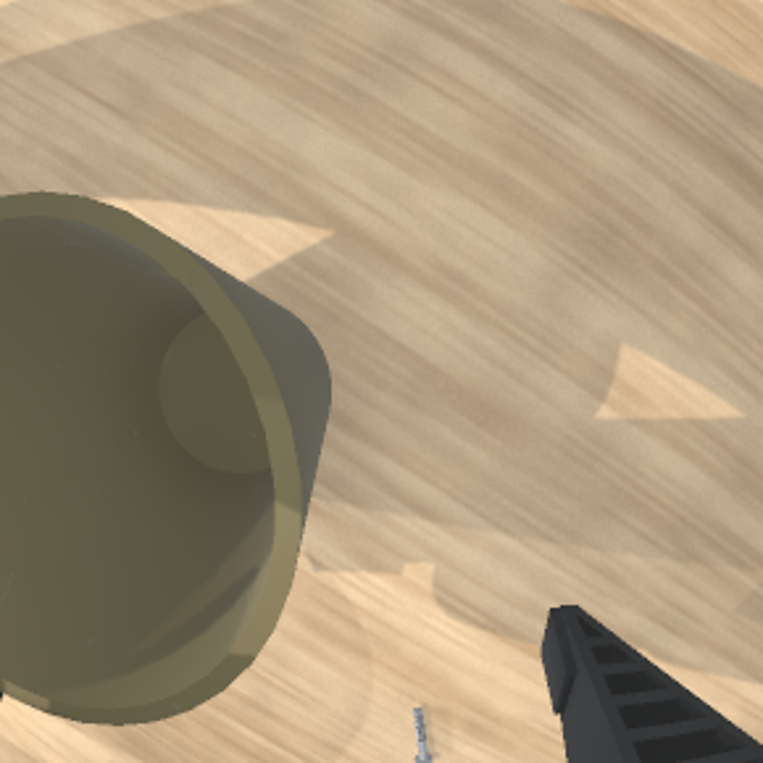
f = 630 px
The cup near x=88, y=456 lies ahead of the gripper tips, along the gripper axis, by 0.036 meters.
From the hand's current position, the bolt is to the right.
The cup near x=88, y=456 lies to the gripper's left.
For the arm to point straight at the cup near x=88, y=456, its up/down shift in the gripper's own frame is 0.012 meters up.
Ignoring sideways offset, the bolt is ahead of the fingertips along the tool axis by 0.038 meters.
